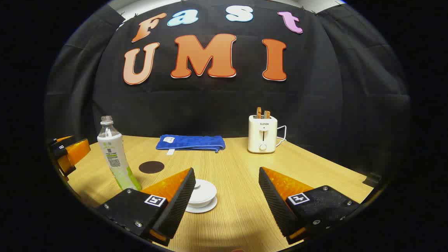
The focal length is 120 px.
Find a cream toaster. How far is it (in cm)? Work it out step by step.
Pixel: (262, 133)
Edges: (248, 129), (277, 131)
Apparent size = sqrt((277 - 248)^2 + (131 - 129)^2) = 29 px
Actual size: about 12.1 cm
Depth = focal length * actual size / apparent size = 120 * 12.1 / 29 = 50.1 cm
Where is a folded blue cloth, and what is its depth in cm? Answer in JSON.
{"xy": [191, 142], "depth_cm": 55.5}
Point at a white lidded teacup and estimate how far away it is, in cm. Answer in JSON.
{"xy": [201, 194], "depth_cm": 17.0}
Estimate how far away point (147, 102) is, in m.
0.63
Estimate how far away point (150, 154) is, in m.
0.43
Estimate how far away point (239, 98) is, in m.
0.68
